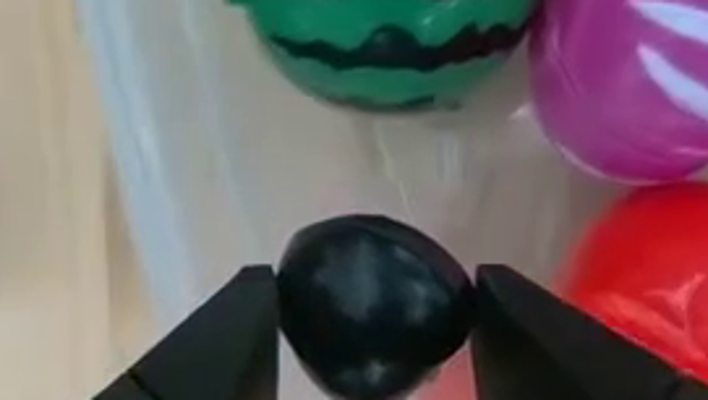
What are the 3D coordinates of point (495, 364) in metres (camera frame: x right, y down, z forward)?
(0.016, 0.018, 0.097)

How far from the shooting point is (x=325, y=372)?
10.1cm

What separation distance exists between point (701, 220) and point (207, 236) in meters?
0.13

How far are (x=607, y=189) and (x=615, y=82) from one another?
5.4 cm

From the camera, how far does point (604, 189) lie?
7.81 inches

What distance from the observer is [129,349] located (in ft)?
0.78

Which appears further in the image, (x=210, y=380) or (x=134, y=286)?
(x=134, y=286)

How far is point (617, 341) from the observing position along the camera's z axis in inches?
3.34

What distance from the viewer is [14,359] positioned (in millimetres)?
249

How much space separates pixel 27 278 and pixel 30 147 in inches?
1.52

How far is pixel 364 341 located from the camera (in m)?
0.10

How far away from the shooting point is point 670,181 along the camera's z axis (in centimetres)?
16.3

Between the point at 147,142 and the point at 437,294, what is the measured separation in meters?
0.15

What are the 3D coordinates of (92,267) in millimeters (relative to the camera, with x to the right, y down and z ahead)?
(-75, 20, 242)

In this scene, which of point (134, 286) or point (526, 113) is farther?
point (134, 286)

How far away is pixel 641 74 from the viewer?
145 millimetres

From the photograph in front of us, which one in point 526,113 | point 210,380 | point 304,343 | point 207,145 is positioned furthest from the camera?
point 207,145

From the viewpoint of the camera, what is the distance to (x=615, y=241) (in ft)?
0.52

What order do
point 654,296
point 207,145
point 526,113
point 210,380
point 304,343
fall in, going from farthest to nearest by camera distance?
point 207,145, point 526,113, point 654,296, point 304,343, point 210,380

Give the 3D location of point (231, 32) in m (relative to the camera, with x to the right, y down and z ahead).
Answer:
(-0.033, -0.045, 0.224)

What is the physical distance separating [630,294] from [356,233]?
0.07 m

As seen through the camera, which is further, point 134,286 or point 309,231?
point 134,286
